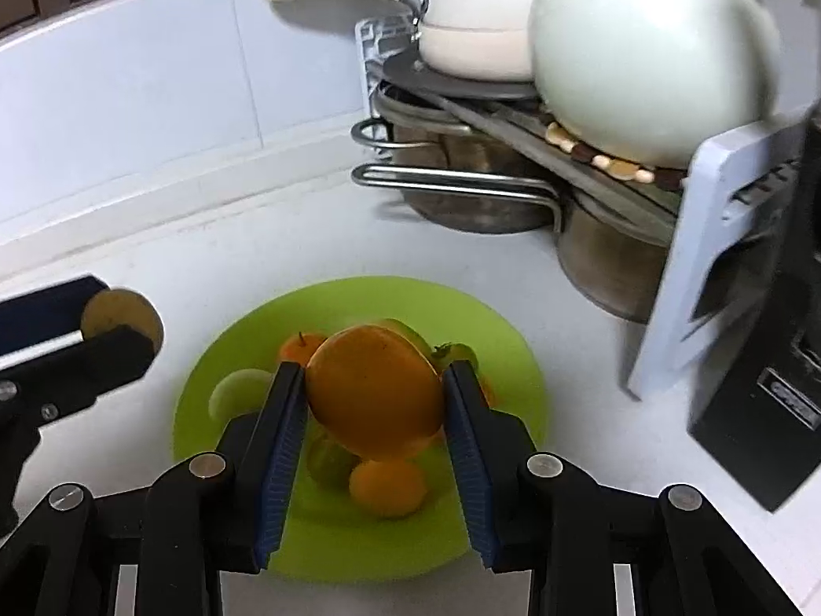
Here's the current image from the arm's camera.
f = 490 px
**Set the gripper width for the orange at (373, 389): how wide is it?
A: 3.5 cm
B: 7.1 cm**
A: 3.5 cm

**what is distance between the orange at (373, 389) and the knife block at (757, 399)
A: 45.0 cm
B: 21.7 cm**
B: 21.7 cm

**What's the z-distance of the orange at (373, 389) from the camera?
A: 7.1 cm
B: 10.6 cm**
B: 10.6 cm

